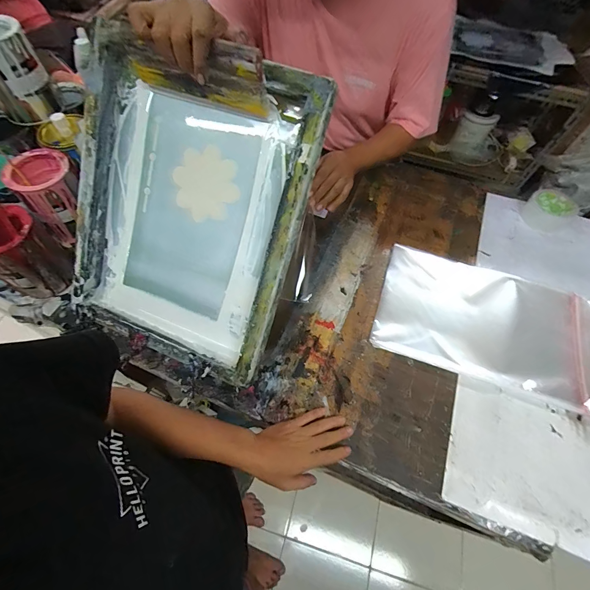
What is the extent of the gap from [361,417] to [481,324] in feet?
0.989

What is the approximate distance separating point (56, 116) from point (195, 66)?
48.0cm

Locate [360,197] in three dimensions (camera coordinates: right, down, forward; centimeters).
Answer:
(16.7, -24.9, 81.0)

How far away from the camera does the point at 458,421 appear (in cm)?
54.8

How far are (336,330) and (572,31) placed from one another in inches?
67.52

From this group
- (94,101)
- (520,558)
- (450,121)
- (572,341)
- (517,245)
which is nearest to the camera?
(94,101)

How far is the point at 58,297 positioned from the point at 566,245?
113.3 cm

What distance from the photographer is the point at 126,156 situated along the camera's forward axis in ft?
1.753

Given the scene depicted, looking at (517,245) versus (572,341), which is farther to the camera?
(517,245)

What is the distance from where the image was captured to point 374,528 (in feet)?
3.675

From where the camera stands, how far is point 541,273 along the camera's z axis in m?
0.713

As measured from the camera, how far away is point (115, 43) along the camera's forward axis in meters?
0.468

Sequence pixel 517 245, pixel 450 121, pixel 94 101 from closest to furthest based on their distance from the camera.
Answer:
pixel 94 101, pixel 517 245, pixel 450 121

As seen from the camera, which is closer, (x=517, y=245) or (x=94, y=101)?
(x=94, y=101)

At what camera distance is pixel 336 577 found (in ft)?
3.527

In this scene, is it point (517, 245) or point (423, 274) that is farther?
point (517, 245)

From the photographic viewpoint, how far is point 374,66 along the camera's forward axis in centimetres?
68.8

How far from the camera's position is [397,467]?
1.664ft

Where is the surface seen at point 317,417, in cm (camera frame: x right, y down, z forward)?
(3.7, 20.5, 53.2)

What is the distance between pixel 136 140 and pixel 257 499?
1.194m

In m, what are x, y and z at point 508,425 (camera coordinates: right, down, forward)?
(0.361, 0.222, 0.537)

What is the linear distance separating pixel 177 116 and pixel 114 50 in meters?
0.129

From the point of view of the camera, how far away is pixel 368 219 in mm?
772
